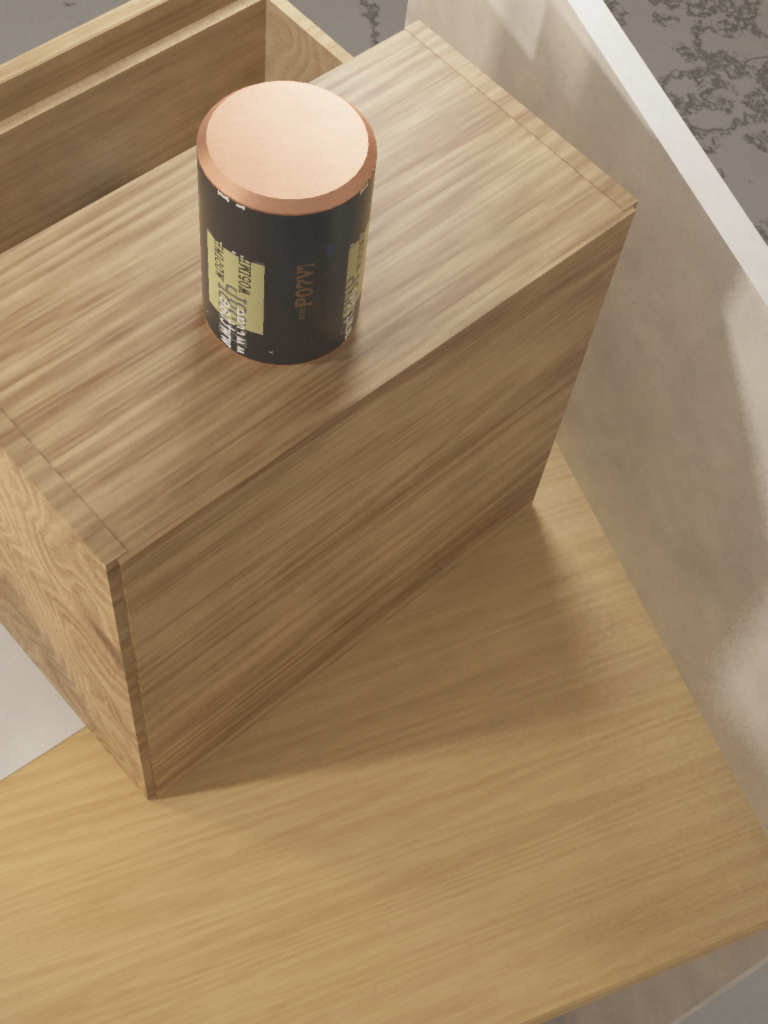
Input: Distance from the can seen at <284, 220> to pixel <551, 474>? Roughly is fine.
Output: 47 centimetres
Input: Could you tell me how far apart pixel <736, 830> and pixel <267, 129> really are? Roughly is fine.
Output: 54 centimetres
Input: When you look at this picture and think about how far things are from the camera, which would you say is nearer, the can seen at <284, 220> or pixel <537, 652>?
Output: The can seen at <284, 220>
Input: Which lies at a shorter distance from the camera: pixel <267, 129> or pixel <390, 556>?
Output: Pixel <267, 129>
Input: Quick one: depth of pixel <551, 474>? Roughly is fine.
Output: 99 centimetres
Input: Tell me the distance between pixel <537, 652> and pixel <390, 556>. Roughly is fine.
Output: 15 centimetres
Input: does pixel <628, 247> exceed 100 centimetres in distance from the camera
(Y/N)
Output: N
